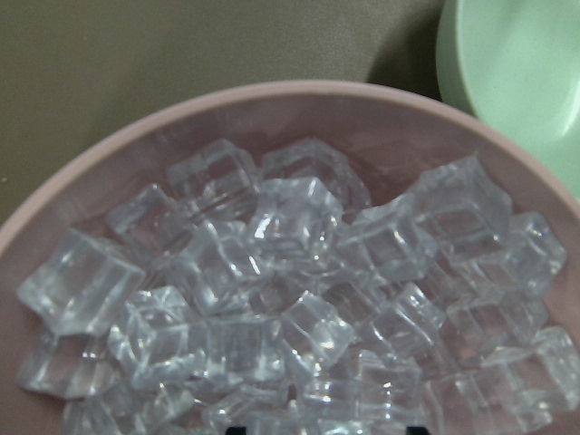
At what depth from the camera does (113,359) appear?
0.138 meters

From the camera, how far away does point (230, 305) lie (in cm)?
14.3

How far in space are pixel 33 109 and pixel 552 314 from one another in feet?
0.726

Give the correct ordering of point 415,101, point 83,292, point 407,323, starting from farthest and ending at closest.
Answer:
1. point 407,323
2. point 83,292
3. point 415,101

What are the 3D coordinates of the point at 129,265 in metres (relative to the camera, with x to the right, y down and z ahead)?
(-0.050, 0.015, 0.130)

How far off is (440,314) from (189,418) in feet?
0.314

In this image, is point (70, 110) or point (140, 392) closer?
point (140, 392)

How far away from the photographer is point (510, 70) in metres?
0.208

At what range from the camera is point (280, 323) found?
0.485 feet

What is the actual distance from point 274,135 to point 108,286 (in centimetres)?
7.0

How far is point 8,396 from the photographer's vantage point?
0.129 meters

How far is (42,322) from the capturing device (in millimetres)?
129

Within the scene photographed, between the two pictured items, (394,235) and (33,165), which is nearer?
(394,235)

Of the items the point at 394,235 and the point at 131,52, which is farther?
the point at 131,52

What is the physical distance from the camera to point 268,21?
198 mm

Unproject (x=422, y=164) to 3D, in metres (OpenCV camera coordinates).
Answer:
(0.041, -0.016, 0.130)

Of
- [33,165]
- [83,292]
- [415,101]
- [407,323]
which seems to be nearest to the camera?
[415,101]

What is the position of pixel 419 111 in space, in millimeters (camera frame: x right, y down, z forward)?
(33, -27, 109)

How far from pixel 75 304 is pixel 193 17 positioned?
13.7cm

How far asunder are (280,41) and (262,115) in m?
0.101

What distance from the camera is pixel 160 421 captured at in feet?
0.457

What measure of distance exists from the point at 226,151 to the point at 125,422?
3.74 inches

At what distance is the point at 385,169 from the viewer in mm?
136
